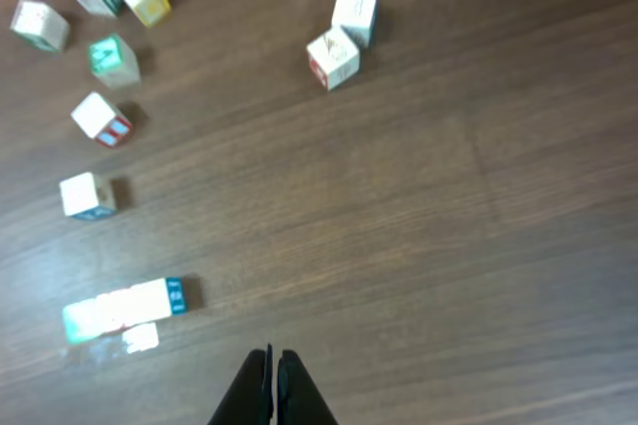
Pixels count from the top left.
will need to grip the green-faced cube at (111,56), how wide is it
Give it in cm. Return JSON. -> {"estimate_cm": 3.9}
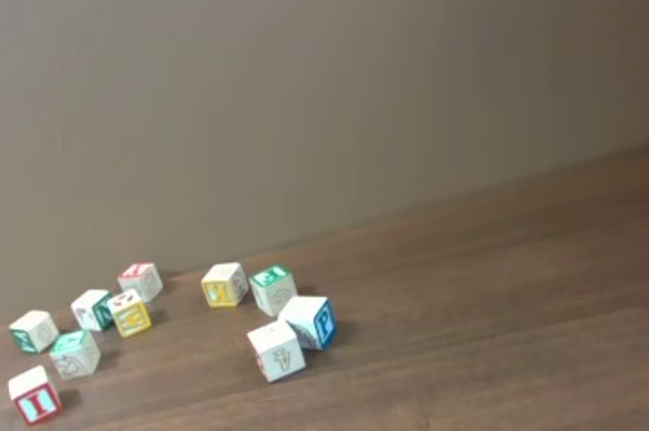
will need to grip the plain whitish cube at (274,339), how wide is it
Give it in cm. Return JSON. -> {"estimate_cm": 3.1}
